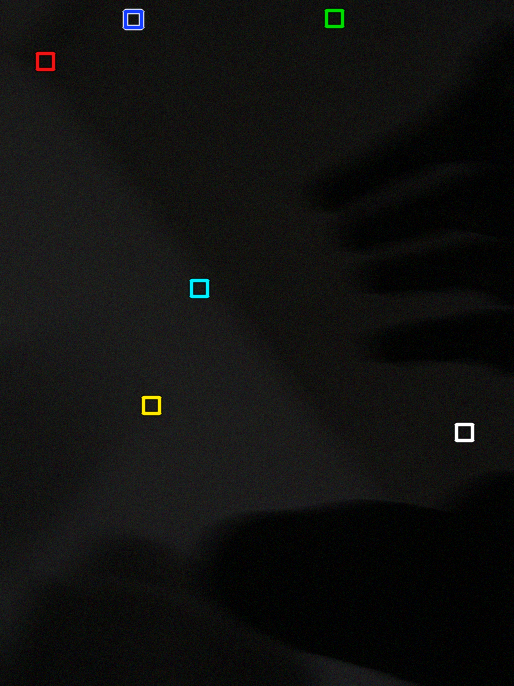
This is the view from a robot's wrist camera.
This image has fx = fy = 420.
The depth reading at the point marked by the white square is seven hundred twenty-eight millimetres.
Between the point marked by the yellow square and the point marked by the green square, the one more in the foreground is the point marked by the yellow square.
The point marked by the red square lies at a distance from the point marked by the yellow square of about five hundred eighty-six millimetres.
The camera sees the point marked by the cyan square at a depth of six hundred forty-six millimetres.
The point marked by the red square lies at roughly six hundred twenty-three millimetres from the camera.
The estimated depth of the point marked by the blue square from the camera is five hundred ninety-one millimetres.
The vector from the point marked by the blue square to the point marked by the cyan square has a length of three hundred eighty-eight millimetres.
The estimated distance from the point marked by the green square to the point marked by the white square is six hundred sixty-six millimetres.
